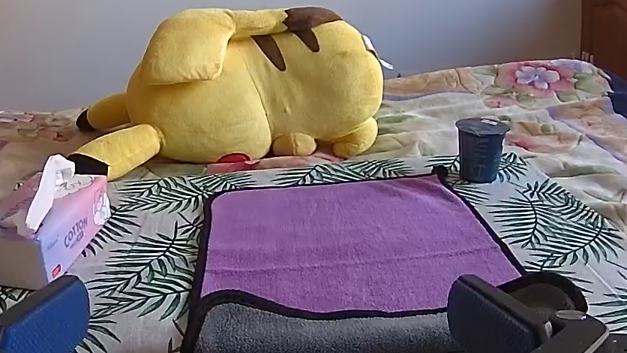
A crop window starts centred on the image; to move it farther from the dark blue cup, should it slide left or right?
left

On a mirror-reversed display of this view, which side of the dark blue cup would the yellow plush show up on, right or left?
right

From the middle of the image, which direction, right or left, should a sideways sweep go so that it meets the palm-leaf cloth at <148, 269> on its way to the border?
left

After a pan to centre the palm-leaf cloth at <148, 269> that stops halfway, on which side of centre does the palm-leaf cloth at <148, 269> remain, left or right?
left

